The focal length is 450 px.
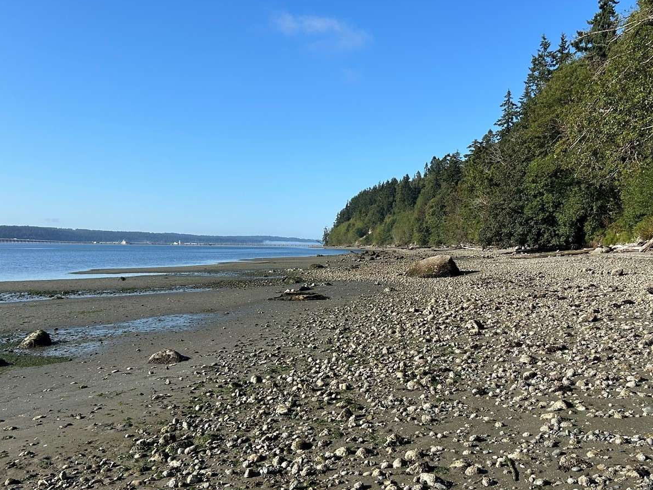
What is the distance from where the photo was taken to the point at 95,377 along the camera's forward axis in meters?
12.3

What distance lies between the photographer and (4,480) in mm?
6847

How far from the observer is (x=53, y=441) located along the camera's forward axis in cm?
816

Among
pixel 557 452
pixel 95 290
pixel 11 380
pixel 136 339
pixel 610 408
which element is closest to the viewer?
pixel 557 452

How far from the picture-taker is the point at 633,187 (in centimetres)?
3723

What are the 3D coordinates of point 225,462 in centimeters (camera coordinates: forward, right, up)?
(649, -139, -304)

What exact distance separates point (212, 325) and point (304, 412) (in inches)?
476

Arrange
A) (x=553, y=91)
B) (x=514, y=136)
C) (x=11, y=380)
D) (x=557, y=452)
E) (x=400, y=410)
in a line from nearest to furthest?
(x=557, y=452), (x=400, y=410), (x=11, y=380), (x=553, y=91), (x=514, y=136)

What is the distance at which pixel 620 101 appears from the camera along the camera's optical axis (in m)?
16.0

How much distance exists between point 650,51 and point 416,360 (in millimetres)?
16911

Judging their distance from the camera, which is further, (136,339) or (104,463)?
(136,339)

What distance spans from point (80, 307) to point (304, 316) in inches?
566

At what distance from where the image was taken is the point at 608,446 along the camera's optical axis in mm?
5296

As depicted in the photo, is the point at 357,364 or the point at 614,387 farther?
the point at 357,364

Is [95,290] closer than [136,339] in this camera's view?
No

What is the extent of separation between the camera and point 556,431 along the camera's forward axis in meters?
5.87

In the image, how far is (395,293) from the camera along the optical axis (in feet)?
84.6

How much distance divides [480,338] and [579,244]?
152 feet

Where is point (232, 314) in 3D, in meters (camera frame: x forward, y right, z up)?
(22.36, -4.47, -3.34)

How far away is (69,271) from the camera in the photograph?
194 feet

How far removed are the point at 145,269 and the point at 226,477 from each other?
2377 inches

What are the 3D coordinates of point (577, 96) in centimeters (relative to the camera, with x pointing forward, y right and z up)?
(2818, 1653, 979)

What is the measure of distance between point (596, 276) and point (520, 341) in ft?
45.7
